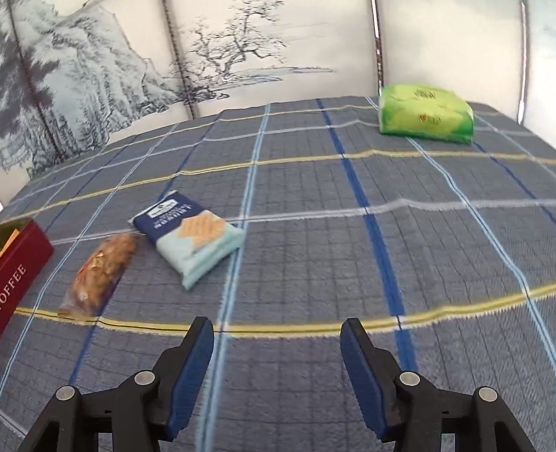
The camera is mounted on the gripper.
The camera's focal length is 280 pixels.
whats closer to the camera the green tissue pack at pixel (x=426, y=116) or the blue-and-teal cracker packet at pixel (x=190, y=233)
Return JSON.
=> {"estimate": "blue-and-teal cracker packet"}
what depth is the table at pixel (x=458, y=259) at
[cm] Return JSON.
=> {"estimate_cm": 17.4}
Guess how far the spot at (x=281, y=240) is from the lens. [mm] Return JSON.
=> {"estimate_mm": 219}
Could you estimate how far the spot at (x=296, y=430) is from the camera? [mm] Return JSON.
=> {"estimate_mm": 109}
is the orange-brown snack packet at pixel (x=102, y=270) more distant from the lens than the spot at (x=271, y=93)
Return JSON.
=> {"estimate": false}
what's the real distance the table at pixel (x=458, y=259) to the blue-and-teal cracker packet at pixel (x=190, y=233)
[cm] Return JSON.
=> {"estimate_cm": 20.6}
